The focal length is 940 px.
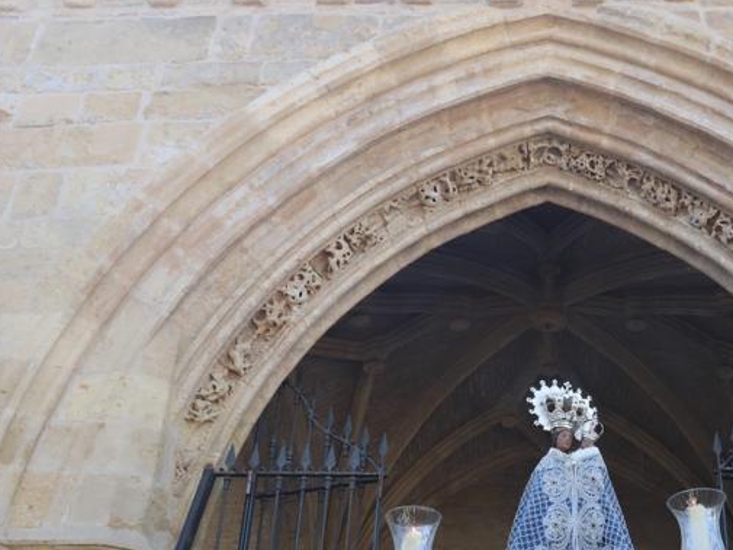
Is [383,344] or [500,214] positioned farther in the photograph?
[383,344]

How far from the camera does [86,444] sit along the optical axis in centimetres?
442

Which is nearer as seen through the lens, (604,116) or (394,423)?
(604,116)

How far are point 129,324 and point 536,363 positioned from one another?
19.9ft

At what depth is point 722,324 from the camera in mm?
8869

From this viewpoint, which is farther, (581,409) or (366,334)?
(366,334)

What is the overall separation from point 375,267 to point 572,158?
1.27 meters

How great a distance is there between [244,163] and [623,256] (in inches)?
183

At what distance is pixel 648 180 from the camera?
506 cm

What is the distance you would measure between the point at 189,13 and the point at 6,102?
1051mm

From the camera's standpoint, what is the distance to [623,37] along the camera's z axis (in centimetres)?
503

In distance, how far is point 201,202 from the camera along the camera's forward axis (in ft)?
16.1

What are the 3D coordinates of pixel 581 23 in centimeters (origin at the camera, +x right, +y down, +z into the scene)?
(118, -137, 511)

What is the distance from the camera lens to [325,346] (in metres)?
9.58

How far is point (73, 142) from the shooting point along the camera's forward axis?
5.23 meters

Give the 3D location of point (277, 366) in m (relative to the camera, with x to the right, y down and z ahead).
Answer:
(-0.42, 0.47, 4.94)

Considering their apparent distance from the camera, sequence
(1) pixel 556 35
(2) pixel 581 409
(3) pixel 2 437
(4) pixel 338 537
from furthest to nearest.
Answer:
(4) pixel 338 537 → (1) pixel 556 35 → (3) pixel 2 437 → (2) pixel 581 409

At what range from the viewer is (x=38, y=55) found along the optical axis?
564cm

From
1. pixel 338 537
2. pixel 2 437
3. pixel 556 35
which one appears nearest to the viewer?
pixel 2 437

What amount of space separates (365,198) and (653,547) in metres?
6.81

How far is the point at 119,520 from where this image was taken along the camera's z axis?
4249 millimetres

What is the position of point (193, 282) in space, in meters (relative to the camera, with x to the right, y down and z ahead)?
(-0.80, 0.04, 4.80)

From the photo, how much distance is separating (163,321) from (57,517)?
991mm
